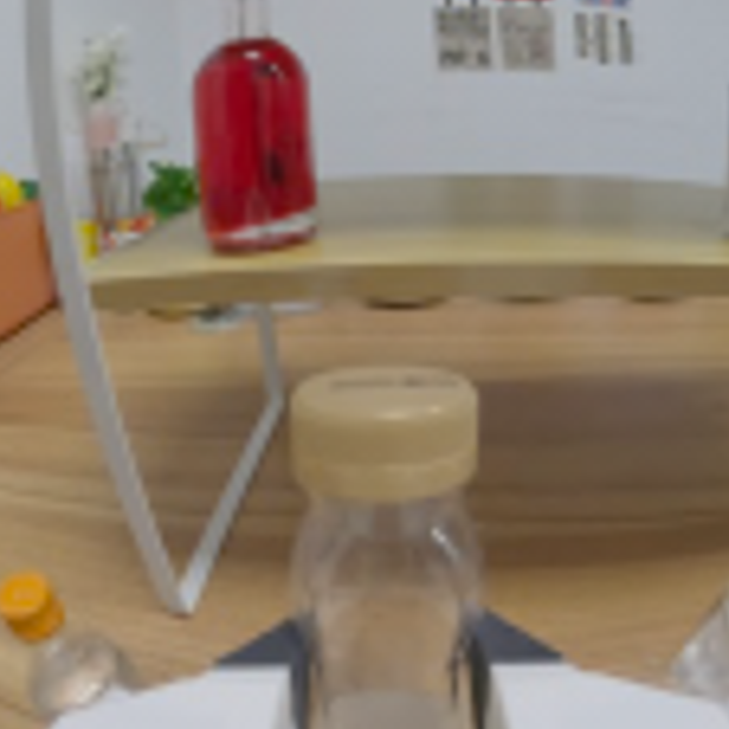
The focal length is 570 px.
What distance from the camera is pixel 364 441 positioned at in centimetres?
9.3

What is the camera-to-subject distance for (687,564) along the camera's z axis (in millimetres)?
233

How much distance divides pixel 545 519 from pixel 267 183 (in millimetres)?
218

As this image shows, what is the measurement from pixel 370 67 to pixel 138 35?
79.9 cm

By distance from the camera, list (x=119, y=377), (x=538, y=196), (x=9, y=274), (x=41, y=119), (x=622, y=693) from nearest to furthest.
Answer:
(x=622, y=693) → (x=41, y=119) → (x=538, y=196) → (x=119, y=377) → (x=9, y=274)

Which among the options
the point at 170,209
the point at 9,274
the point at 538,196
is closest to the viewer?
the point at 538,196

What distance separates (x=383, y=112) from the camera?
1815 millimetres

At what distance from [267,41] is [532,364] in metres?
0.349

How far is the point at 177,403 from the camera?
42.0cm

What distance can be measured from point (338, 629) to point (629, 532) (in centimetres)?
21.7

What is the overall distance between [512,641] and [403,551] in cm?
3.4

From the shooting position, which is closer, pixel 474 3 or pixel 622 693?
pixel 622 693

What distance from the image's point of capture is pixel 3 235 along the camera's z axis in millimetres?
541

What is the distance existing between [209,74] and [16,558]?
10.75 inches

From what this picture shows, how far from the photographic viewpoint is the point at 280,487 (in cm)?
32.4

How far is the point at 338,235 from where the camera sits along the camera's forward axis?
0.615ft

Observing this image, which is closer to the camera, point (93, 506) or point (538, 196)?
point (538, 196)

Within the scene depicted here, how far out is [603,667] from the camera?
7.52 inches

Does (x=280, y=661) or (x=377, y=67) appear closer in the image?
(x=280, y=661)

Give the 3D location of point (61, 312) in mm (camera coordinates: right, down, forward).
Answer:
(-394, -64, 656)

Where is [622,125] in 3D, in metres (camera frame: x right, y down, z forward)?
(0.918, -0.847, 1.730)

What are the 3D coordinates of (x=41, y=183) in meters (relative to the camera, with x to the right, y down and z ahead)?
(-0.101, -0.055, 0.148)

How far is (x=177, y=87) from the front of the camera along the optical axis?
1795 millimetres
